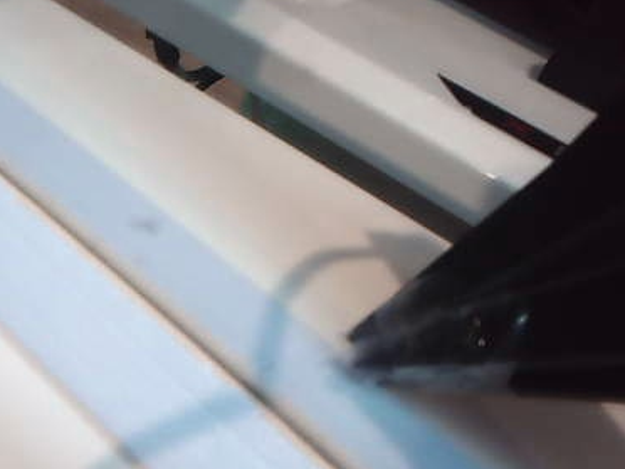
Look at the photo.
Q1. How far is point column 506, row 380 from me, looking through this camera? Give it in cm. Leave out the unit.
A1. 9.7

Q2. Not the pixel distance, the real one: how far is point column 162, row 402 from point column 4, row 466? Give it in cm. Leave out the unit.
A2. 2.5

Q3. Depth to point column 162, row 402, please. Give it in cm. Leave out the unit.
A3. 10.6

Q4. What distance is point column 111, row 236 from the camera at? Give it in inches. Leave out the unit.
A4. 4.7

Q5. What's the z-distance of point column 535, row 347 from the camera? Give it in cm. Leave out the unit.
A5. 9.4

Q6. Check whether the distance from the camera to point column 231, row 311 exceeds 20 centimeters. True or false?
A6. false

